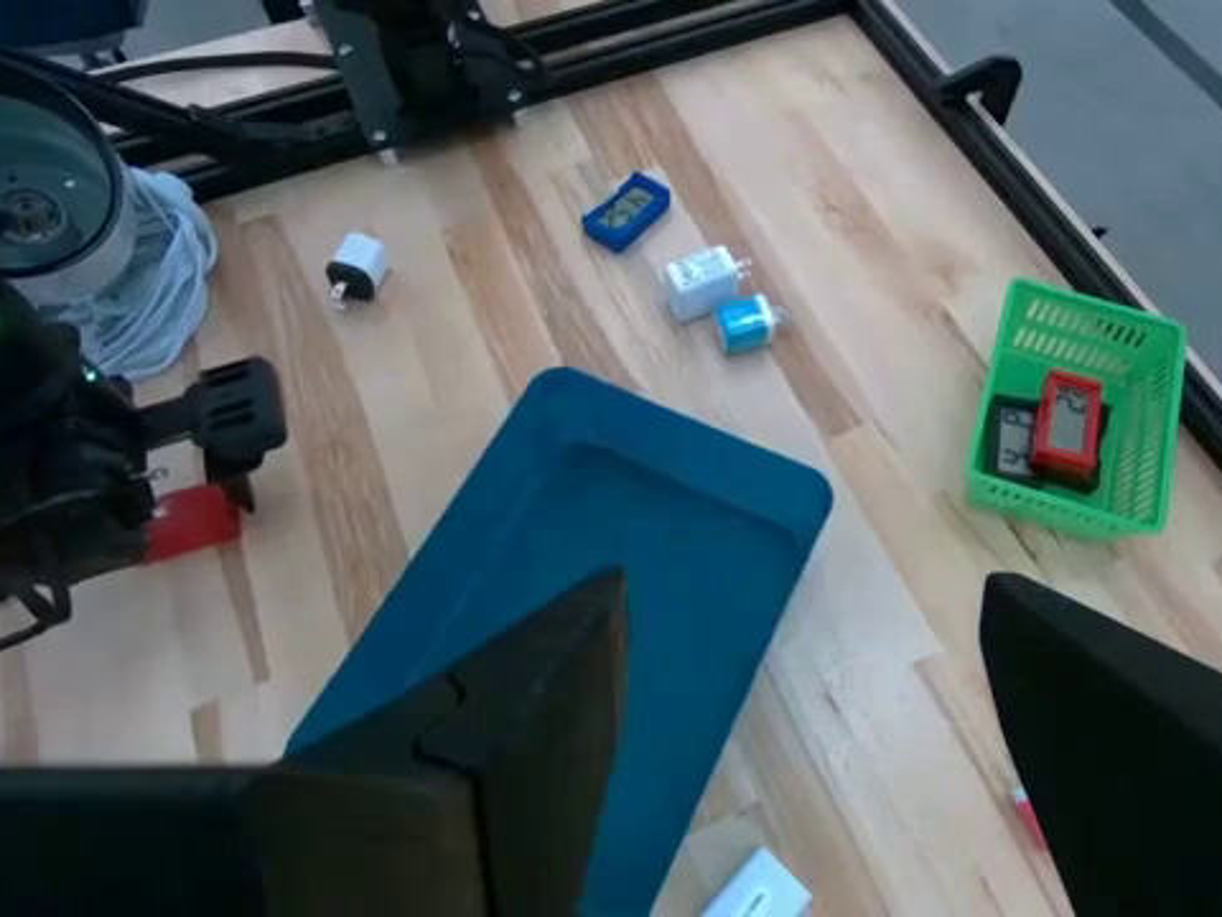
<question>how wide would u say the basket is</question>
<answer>4.5 in</answer>
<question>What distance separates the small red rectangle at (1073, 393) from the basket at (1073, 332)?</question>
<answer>2.0 in</answer>
